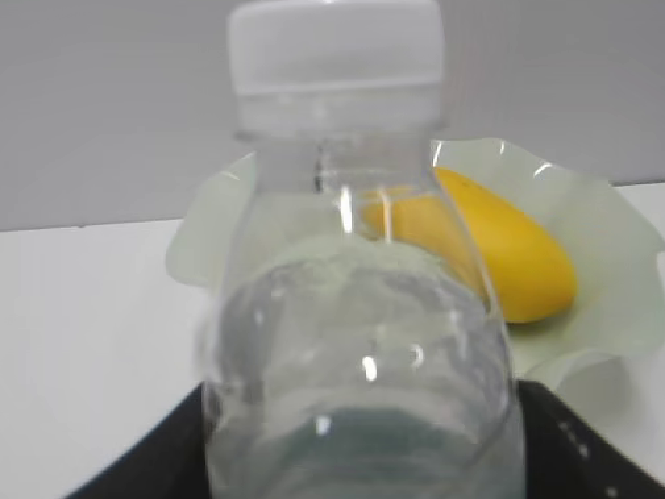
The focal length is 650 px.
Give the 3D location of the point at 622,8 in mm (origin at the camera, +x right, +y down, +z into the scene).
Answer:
(170, -141, 378)

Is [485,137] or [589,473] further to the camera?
[485,137]

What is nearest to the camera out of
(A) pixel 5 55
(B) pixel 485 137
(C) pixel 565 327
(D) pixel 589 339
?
(D) pixel 589 339

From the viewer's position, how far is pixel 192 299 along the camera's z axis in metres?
0.325

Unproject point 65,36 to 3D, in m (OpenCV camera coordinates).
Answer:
(-0.134, -0.107, 0.333)

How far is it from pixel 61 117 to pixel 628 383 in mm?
312

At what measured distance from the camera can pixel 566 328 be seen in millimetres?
282

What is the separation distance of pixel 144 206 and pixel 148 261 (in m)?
0.050

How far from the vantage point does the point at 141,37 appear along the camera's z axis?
1.117ft

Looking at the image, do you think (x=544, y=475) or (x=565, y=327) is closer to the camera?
(x=544, y=475)

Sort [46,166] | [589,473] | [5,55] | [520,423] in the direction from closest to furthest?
1. [589,473]
2. [520,423]
3. [5,55]
4. [46,166]

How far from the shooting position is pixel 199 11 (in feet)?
1.110

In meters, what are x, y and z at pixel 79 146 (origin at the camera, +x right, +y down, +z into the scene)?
(-0.139, -0.057, 0.365)

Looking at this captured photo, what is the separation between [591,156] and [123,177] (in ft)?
0.973

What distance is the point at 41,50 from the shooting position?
335mm

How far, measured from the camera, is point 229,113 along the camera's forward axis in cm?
37.0

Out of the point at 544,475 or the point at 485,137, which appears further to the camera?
the point at 485,137

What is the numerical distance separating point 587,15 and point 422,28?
102mm

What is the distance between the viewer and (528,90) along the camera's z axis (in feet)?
1.289

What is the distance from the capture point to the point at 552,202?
0.328 metres

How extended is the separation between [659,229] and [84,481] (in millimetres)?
337

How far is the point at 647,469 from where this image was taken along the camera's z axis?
0.786ft

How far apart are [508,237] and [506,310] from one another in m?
0.032
